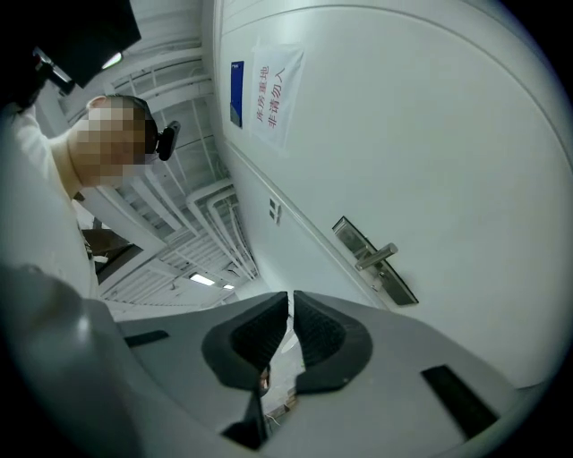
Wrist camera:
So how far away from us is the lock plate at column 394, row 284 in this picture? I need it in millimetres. Maybe 364 millimetres.
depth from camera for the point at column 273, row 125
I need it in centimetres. 46.7 centimetres.
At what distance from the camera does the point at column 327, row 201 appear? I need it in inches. Somewhere near 18.3 inches.
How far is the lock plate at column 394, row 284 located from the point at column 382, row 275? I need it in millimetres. Estimated: 48 millimetres.
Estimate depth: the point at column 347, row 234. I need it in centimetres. 45.3 centimetres or so.
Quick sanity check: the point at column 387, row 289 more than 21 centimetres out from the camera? Yes
